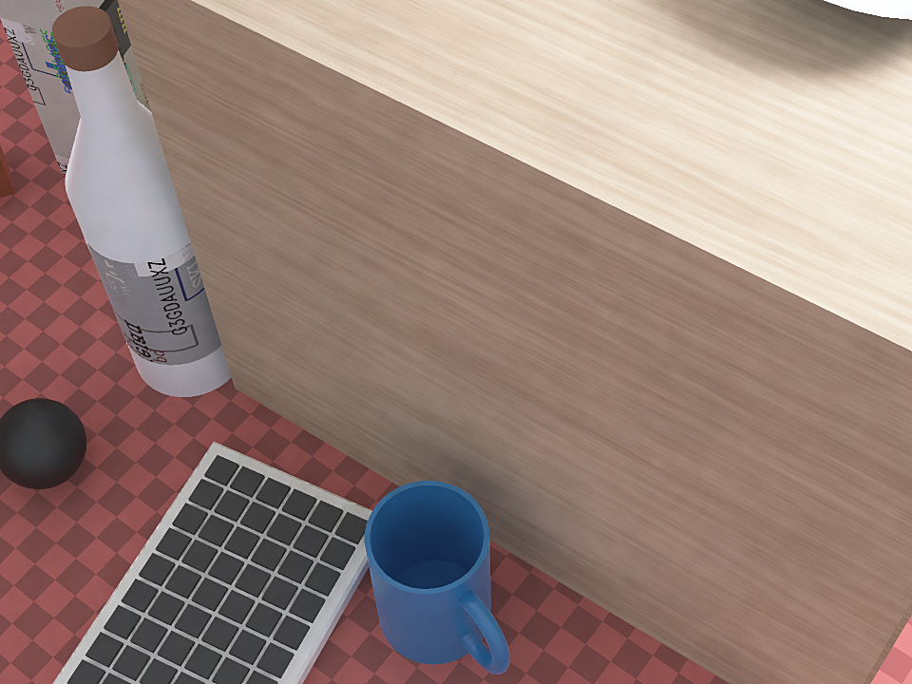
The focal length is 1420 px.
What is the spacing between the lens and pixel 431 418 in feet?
2.654

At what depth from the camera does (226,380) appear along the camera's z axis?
0.962m

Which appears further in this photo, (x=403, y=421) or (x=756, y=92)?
(x=403, y=421)

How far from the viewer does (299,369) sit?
870 mm

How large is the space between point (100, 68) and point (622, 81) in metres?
0.291

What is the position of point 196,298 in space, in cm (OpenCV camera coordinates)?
(-16.0, -2.7, 87.9)

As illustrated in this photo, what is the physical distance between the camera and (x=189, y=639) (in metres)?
0.843

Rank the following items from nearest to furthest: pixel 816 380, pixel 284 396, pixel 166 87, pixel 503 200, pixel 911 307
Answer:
pixel 911 307, pixel 816 380, pixel 503 200, pixel 166 87, pixel 284 396

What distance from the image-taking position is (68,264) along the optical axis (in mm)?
1023

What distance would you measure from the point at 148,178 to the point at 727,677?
1.441 feet

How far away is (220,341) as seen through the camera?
913mm

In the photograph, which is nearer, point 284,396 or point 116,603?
point 116,603

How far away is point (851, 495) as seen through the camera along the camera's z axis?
2.011 ft

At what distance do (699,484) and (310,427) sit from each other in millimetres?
326

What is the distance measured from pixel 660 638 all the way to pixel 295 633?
0.217 meters

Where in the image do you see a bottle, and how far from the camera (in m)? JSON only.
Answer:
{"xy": [135, 217], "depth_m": 0.801}

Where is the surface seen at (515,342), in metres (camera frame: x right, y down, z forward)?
(0.029, 0.000, 0.688)

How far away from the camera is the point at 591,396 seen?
683 mm
